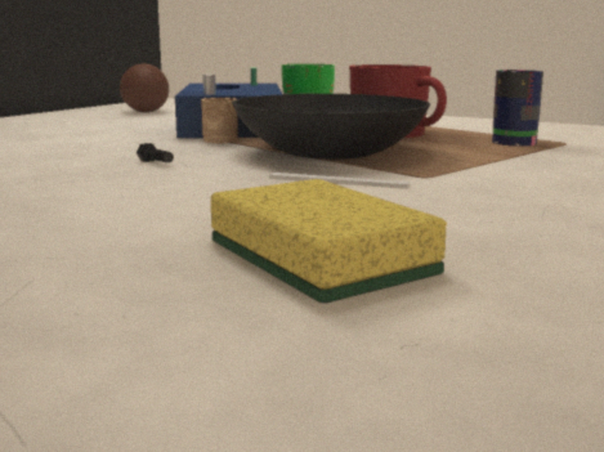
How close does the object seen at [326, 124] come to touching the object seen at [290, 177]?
around 4.7 centimeters
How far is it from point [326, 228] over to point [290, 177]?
around 23.0 centimeters
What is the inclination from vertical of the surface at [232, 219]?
around 0 deg
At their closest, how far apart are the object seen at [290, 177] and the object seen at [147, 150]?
around 9.6 centimeters
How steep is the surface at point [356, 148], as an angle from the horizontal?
around 34 deg
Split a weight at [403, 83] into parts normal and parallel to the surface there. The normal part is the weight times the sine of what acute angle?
around 3 deg
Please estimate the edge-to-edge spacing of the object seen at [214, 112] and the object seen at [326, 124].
around 2.0 centimeters
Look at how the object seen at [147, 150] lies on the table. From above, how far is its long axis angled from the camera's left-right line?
around 46 deg
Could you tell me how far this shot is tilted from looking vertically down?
around 74 deg
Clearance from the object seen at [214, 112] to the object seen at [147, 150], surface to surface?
around 9.4 centimeters
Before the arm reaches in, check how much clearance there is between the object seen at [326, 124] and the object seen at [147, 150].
around 7.0 centimeters
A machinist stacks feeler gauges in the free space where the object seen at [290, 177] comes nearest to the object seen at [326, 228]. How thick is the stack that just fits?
around 10.7 centimeters
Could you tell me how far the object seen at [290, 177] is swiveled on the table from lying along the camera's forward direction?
around 71 deg
